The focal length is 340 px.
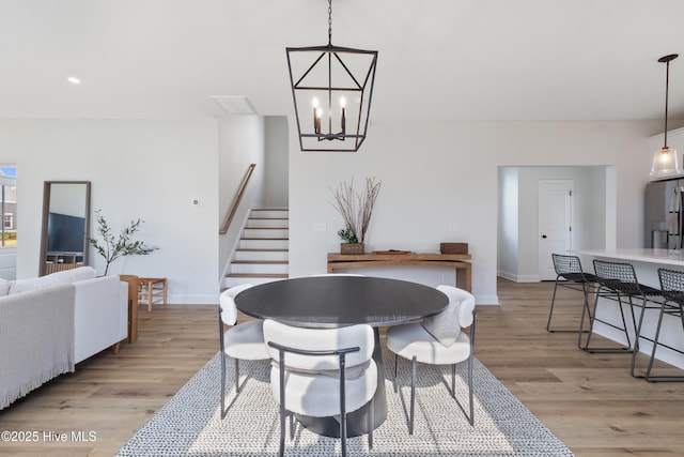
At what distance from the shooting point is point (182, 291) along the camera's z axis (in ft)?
16.0

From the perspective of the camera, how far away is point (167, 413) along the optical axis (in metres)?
2.04

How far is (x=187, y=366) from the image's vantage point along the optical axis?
2.74m

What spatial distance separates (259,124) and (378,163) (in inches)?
157

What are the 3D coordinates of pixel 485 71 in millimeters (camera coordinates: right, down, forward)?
(1389, -1518, 3266)

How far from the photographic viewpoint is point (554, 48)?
2.84 meters

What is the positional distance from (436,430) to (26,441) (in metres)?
2.22

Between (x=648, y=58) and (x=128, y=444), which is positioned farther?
(x=648, y=58)

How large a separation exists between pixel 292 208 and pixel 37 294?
10.0ft

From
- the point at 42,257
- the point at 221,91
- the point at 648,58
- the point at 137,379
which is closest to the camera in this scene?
the point at 137,379

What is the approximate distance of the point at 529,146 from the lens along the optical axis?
4.85m

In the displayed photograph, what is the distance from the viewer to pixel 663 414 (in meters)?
2.06

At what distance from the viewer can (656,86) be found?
11.9 feet

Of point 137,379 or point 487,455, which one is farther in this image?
point 137,379

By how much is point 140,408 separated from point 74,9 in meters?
2.71

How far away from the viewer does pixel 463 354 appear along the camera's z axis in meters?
1.88

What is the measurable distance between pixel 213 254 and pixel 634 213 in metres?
6.03

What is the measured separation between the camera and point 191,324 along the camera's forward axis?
3.85m

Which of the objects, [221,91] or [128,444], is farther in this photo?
[221,91]

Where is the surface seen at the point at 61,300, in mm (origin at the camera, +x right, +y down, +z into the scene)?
(-1964, 501, 2367)

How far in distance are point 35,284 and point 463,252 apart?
436 centimetres

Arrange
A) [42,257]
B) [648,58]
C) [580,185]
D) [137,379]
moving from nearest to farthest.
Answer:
[137,379] < [648,58] < [42,257] < [580,185]

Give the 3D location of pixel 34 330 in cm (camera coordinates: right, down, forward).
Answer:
(-194, 64, 213)
